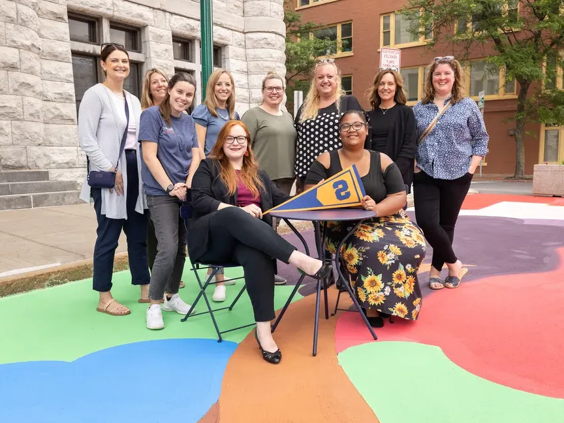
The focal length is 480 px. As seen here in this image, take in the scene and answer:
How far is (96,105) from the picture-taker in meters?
3.55

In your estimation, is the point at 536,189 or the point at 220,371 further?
the point at 536,189

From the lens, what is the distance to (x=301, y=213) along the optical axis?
323 centimetres

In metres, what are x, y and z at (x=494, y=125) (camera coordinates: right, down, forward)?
(10.48, -4.27, 23.54)

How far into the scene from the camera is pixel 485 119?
23926 mm

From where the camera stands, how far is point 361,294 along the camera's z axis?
344 cm

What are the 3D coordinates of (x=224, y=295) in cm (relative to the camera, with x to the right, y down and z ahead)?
(-51, 75, 423)

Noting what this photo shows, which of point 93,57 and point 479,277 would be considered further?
point 93,57

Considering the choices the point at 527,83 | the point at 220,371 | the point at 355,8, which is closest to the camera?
the point at 220,371

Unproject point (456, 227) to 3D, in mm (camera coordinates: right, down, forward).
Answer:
(2767, 253, 7568)

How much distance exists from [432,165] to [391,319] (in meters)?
1.44

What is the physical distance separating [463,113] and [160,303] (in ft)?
9.85

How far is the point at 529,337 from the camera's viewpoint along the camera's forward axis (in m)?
3.25

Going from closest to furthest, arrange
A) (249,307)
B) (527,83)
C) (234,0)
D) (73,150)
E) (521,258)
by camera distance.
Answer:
1. (249,307)
2. (521,258)
3. (73,150)
4. (234,0)
5. (527,83)

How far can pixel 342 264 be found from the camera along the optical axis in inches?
145

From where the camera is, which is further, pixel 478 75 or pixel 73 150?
pixel 478 75

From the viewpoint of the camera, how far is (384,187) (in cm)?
362

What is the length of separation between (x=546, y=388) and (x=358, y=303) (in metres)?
1.24

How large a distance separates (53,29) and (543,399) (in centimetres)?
964

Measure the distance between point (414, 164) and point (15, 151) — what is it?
711 centimetres

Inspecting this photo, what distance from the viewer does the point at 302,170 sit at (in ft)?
14.0

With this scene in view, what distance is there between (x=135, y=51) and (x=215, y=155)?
28.0ft

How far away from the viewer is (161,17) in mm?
10874
